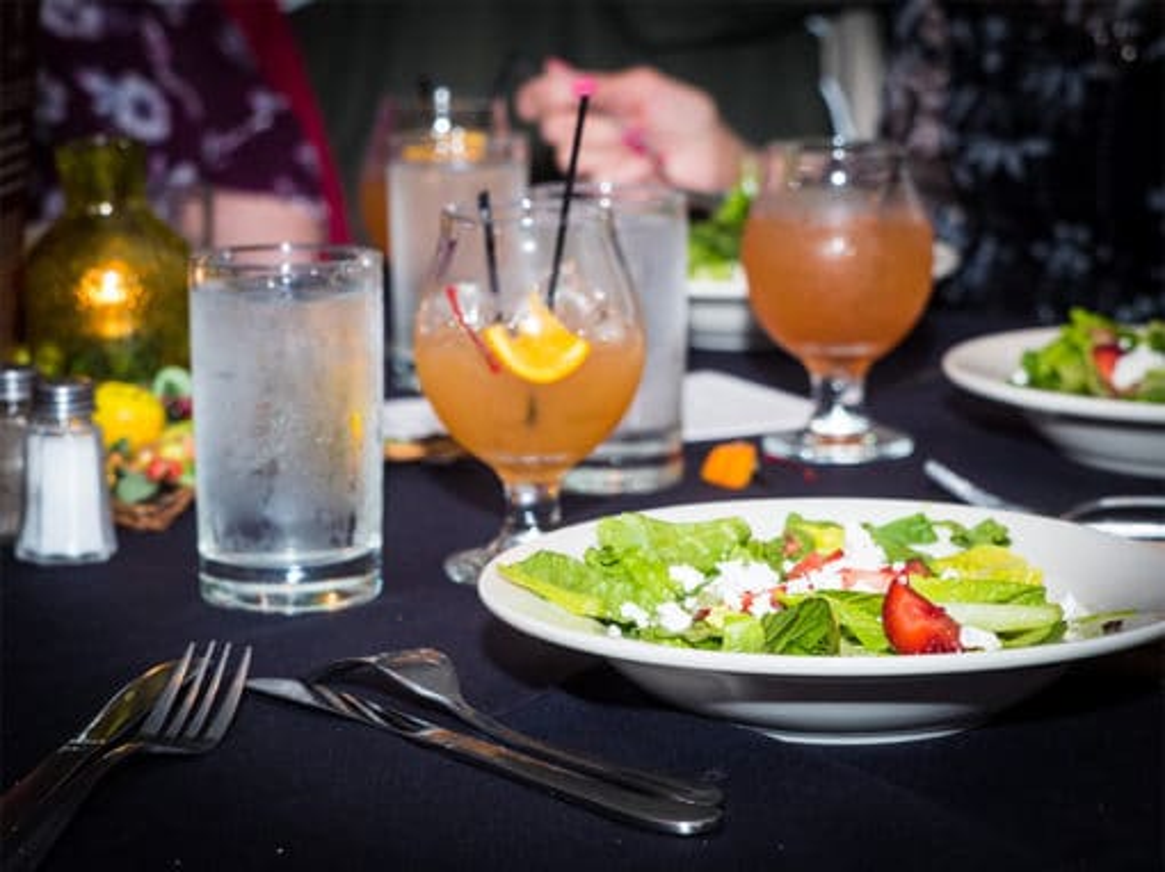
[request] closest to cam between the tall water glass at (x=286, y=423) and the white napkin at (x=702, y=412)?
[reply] tall water glass
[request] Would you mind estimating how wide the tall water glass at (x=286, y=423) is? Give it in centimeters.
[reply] 7.4
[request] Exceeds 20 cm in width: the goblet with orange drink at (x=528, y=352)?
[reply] No.
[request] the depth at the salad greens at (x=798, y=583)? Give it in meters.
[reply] 1.001
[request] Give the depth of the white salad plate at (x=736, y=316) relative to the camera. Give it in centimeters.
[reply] 162.5
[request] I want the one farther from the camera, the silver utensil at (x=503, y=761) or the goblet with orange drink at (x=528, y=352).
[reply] goblet with orange drink
